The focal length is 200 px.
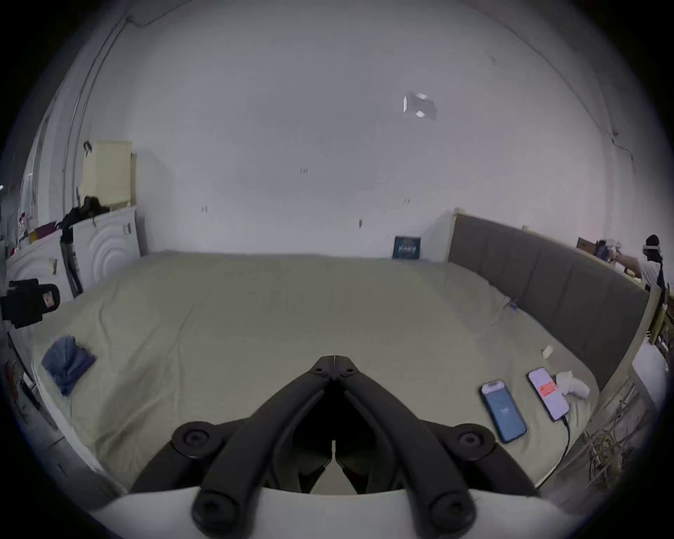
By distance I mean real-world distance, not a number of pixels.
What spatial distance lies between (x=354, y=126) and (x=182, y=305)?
1.179 meters

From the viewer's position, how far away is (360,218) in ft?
3.719

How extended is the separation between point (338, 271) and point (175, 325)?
2.219 feet

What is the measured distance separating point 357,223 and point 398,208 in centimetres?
26.6

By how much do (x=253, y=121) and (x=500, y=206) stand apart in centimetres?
176.9

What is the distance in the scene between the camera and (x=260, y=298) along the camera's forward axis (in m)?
0.623

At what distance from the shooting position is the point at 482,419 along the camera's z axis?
0.241 metres

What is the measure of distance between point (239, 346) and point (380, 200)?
3.365 ft

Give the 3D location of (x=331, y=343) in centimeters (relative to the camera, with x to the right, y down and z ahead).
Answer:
(-1.4, 17.5, 45.8)

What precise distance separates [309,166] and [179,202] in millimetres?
898

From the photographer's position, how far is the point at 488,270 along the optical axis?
76.2 cm

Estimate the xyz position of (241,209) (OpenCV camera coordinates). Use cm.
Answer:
(-57.1, -35.8, 106.8)

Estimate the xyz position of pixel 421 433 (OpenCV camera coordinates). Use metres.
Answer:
(0.026, 0.050, 0.044)

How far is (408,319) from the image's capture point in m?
0.558

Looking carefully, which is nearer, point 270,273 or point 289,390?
point 289,390

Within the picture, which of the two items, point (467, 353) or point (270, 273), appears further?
point (270, 273)

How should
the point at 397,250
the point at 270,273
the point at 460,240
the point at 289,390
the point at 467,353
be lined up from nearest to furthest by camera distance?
the point at 289,390
the point at 467,353
the point at 270,273
the point at 460,240
the point at 397,250

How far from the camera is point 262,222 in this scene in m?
1.103

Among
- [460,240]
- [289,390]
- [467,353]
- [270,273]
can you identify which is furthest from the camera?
[460,240]

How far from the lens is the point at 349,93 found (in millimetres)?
851

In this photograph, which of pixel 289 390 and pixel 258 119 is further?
pixel 258 119

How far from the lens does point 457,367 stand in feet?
1.230

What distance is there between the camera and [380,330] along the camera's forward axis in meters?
0.511
